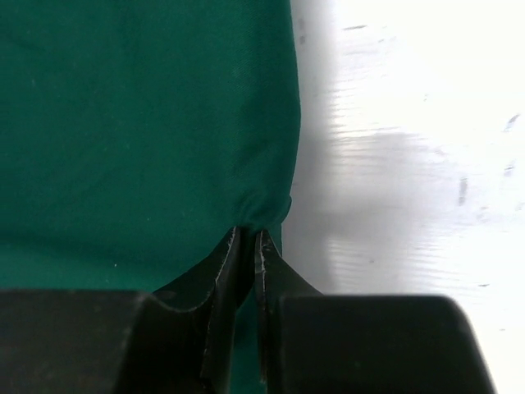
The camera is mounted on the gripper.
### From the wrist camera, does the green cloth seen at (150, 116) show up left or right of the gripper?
Pretty sure it's left.

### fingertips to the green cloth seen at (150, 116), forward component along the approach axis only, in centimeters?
Approximately 9.7cm.

